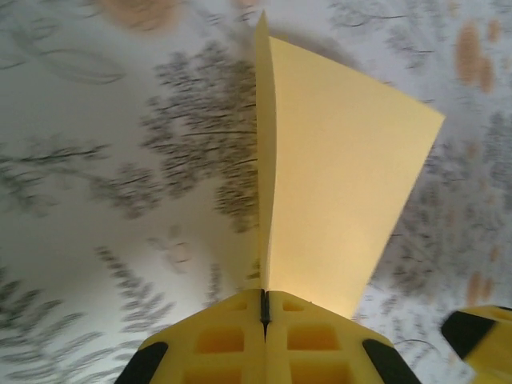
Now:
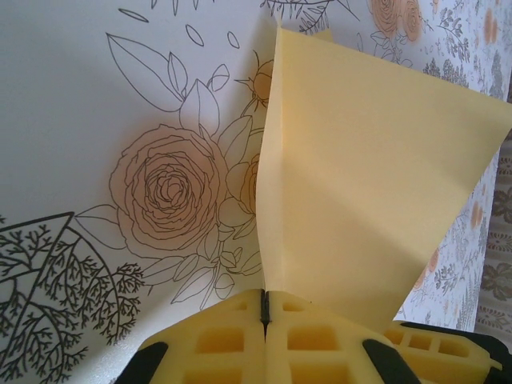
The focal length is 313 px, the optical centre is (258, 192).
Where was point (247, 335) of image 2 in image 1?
on the gripper
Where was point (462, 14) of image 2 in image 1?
out of view
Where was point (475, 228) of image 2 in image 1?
out of view
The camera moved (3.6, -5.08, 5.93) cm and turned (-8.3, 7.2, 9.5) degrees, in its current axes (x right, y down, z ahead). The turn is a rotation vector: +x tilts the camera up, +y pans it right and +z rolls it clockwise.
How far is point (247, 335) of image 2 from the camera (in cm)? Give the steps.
Match in image 1: it moves with the camera, so can't triangulate
Depth ≈ 6.6 cm
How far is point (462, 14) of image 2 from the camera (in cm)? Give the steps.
Match in image 1: out of view, so can't triangulate
Depth ≈ 28.7 cm
